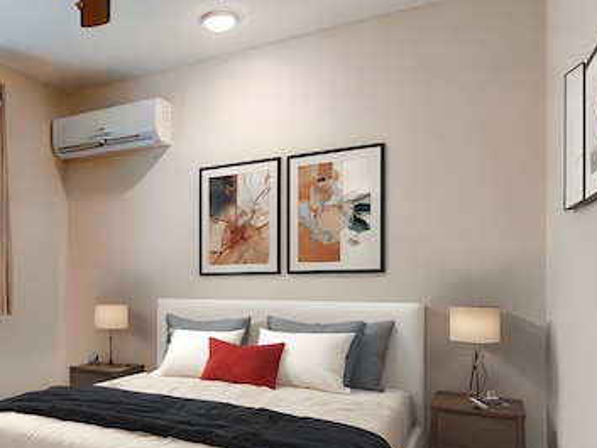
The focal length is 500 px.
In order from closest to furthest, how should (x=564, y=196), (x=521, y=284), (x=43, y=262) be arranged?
(x=564, y=196) < (x=521, y=284) < (x=43, y=262)

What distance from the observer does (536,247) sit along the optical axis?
3044mm

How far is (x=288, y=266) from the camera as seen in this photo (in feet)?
11.5

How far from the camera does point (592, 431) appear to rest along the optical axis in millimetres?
1774

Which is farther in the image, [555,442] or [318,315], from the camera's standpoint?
[318,315]

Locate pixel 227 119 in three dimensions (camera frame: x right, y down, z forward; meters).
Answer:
(-0.54, -0.77, 3.79)

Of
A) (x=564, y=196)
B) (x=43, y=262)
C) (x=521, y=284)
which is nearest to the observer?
(x=564, y=196)

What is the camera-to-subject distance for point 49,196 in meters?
4.04

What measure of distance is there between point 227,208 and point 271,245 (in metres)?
0.45

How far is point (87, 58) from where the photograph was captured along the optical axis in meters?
3.73

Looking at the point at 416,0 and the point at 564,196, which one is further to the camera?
the point at 416,0

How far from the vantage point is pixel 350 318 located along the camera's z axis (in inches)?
126

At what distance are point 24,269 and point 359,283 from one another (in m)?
2.59

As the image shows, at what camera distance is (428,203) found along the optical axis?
128 inches

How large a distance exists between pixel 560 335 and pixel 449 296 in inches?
28.7

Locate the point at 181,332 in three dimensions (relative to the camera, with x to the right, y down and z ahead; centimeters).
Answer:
(-78, 72, 324)

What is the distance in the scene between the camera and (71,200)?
4.24 meters

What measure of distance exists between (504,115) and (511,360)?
1.39 m

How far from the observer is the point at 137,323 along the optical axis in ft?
12.8

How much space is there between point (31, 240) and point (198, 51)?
6.52 feet

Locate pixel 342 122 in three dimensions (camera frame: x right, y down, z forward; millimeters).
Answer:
(263, -655, 3498)

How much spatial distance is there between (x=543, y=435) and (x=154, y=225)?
2908mm

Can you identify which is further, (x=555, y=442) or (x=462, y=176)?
(x=462, y=176)
